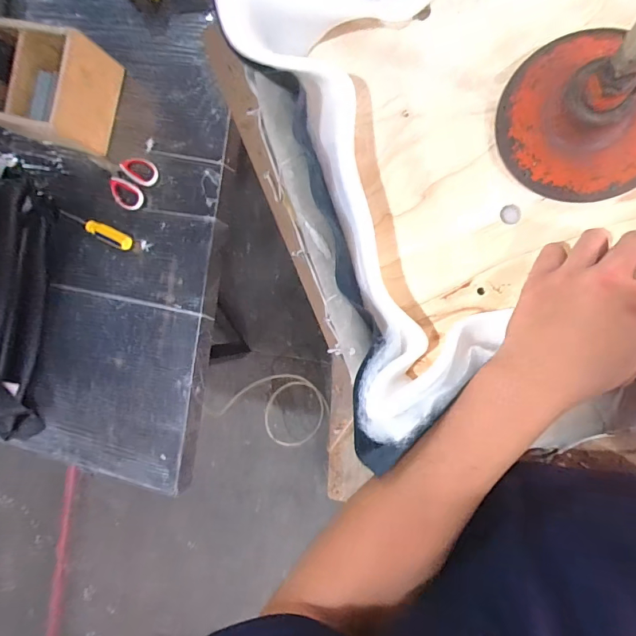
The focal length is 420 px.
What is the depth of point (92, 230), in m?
0.903
